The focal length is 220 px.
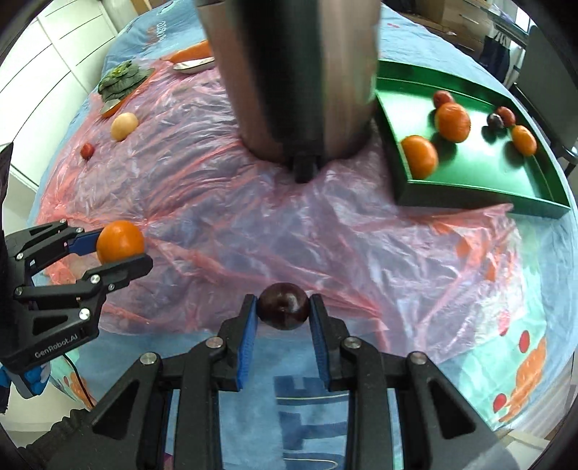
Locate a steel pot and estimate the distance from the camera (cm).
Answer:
(300, 80), 6.3 cm

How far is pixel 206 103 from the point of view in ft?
0.783

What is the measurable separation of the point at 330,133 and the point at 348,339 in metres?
0.149

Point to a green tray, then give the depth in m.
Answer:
(466, 201), 0.136 m

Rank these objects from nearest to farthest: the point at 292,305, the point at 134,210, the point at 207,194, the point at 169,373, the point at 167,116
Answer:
the point at 169,373 < the point at 292,305 < the point at 207,194 < the point at 134,210 < the point at 167,116

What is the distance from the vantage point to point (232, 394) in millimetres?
139

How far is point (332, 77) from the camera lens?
0.112 metres

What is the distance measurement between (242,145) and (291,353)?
0.652 feet

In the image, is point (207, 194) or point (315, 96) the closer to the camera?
point (315, 96)

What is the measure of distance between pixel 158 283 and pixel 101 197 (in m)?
0.185

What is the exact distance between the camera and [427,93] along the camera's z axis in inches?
8.14

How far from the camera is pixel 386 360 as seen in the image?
69 millimetres

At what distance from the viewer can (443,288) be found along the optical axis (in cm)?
12.2

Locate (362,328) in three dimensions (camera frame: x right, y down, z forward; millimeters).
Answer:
(53, 57, 132)

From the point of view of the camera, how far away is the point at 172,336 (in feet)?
0.515

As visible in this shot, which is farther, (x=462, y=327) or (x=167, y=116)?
(x=167, y=116)

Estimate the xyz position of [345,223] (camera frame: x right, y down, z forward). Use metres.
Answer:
(0.044, -0.013, 0.150)

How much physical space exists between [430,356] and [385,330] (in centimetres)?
4.5

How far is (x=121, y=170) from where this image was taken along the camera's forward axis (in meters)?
0.236

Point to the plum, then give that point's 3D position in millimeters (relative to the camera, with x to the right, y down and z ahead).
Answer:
(284, 306), at (1, 31, 105)
